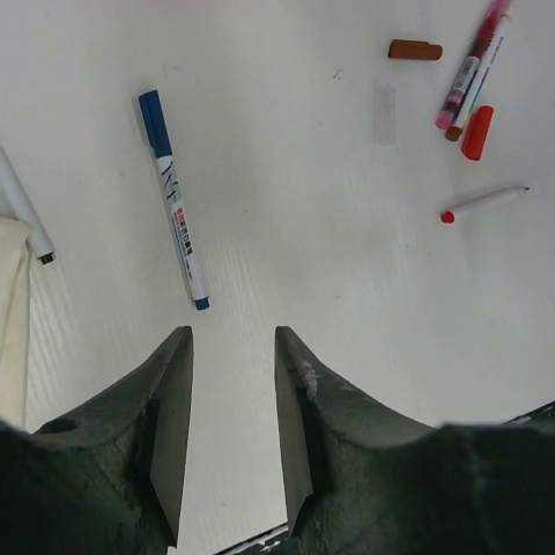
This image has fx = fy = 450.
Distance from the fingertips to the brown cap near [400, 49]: 10.9 inches.
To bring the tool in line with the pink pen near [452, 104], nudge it right.
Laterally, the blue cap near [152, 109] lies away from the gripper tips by 1.9 inches to the left.
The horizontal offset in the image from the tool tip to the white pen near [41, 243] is 4.4 inches to the left.
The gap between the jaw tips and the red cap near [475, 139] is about 11.7 inches.
